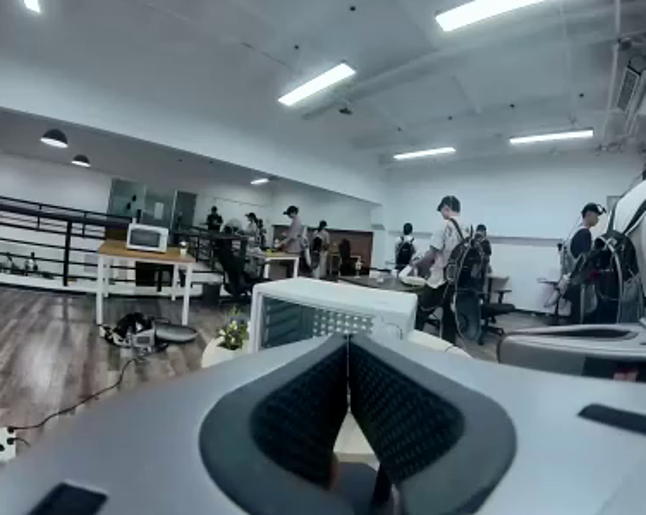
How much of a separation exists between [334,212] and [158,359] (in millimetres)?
4930

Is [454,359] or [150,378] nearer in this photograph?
[454,359]

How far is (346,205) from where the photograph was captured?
6.24 m

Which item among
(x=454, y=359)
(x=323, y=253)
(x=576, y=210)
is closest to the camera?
(x=454, y=359)

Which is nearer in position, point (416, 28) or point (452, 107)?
point (416, 28)

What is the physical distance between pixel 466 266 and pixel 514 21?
2.50 metres

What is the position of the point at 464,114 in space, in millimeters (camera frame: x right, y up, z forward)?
(2409, 2380, 3572)

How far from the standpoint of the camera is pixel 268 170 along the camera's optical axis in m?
4.29

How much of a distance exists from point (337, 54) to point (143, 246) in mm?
3338

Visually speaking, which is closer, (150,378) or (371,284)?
(150,378)

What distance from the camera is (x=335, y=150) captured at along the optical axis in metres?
5.11

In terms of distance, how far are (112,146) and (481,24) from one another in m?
5.44

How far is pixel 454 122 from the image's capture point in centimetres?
393.2

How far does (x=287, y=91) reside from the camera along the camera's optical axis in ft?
8.88

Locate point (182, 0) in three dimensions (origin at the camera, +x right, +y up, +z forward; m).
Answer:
(-1.665, 2.753, 1.852)

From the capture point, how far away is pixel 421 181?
5285 mm

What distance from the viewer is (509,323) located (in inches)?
133.83

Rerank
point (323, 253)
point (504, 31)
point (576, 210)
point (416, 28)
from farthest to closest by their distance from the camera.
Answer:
point (323, 253)
point (576, 210)
point (416, 28)
point (504, 31)

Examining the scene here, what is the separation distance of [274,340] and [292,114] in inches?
176.75

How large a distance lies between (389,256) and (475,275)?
3695 millimetres

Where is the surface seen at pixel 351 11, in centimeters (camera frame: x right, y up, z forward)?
(26.3, 263.6, 201.8)

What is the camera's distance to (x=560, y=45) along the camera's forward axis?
1.51m

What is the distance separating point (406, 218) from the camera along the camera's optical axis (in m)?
5.54
